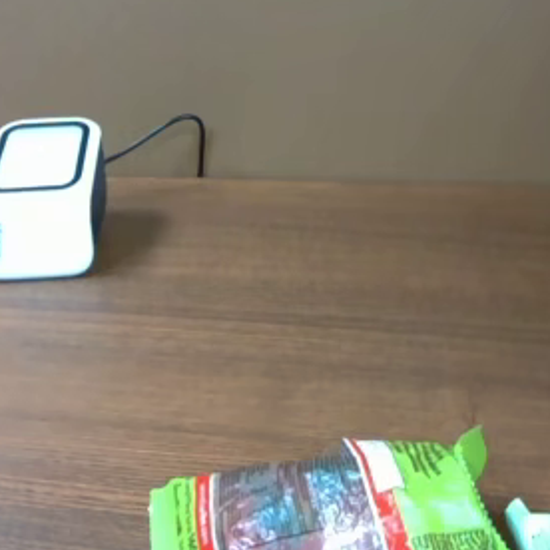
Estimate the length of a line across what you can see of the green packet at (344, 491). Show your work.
Real size ≈ 13.0 cm
Endpoints: (152, 491), (475, 491)
Apparent size = 475 − 152 = 323 px
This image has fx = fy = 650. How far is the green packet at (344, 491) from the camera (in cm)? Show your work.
Depth = focal length × real size / apparent size = 650 × 13.0 / 323 = 26.2 cm
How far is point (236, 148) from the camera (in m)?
0.634
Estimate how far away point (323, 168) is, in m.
0.634
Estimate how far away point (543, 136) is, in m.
0.593
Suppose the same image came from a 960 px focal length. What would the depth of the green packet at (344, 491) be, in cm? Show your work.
Depth = focal length × real size / apparent size = 960 × 13.0 / 323 = 38.6 cm
